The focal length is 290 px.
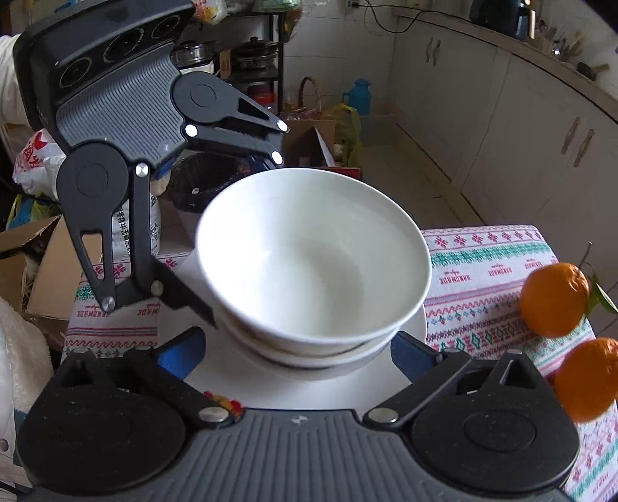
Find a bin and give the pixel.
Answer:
(205, 185)

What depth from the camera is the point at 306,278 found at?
0.472ft

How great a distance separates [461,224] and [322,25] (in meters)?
1.232

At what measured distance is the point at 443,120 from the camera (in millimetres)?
1096

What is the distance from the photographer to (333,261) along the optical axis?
0.484ft

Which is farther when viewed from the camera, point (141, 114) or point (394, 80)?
point (394, 80)

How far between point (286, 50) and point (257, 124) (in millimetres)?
1473

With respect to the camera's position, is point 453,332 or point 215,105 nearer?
point 215,105

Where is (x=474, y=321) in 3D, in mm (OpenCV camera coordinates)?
(163, 53, 230)

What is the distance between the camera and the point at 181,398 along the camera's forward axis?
6.1 cm

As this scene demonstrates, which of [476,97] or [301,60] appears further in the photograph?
[301,60]

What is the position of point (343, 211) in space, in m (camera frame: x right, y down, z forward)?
(0.023, -0.028, 0.148)

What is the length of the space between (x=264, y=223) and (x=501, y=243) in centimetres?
30.3

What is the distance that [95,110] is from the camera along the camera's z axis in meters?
0.105

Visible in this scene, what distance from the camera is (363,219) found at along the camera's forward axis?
0.470ft

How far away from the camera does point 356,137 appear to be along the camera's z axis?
43.04 inches

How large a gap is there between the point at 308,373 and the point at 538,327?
0.244m

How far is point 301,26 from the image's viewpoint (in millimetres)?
1111
